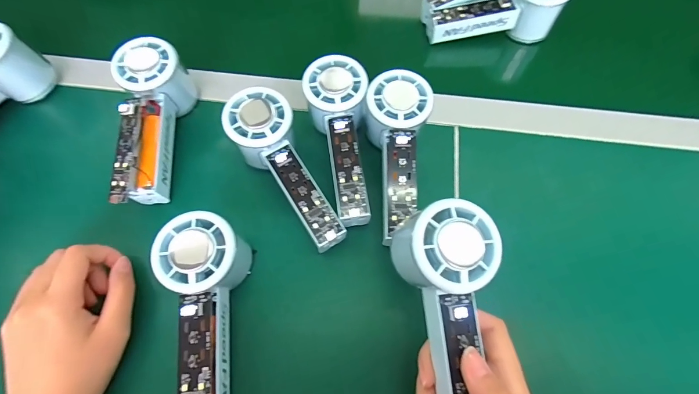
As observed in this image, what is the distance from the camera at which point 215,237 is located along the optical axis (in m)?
0.243

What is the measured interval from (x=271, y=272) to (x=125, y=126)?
0.178 meters

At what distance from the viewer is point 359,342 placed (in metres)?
0.280

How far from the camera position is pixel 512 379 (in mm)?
205

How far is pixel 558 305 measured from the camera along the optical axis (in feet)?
1.924

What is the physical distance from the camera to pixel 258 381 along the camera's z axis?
0.259 metres

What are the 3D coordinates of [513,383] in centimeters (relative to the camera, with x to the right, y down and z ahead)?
(9.8, 11.1, 20.3)

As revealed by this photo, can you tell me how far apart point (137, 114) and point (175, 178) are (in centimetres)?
6.8

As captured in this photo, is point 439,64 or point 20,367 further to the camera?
point 439,64

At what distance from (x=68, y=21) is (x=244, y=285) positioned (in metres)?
1.362

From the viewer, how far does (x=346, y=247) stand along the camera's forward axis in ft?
0.997

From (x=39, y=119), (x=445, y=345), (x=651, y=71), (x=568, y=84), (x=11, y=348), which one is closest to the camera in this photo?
(x=445, y=345)

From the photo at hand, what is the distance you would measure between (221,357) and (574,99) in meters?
1.960

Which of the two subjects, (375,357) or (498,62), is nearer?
(375,357)

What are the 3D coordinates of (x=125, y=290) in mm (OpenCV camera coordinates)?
(-173, 72, 261)

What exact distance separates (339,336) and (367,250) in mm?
75

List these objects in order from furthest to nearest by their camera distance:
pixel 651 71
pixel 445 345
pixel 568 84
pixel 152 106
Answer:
1. pixel 568 84
2. pixel 651 71
3. pixel 152 106
4. pixel 445 345

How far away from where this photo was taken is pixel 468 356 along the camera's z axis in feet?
0.650

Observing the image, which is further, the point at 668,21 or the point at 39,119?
the point at 668,21

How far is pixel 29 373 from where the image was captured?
22.7 centimetres

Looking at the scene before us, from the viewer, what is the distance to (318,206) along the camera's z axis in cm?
28.0

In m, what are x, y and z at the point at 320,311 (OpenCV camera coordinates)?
(-0.025, 0.098, 0.289)

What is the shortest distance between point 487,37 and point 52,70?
50.3cm
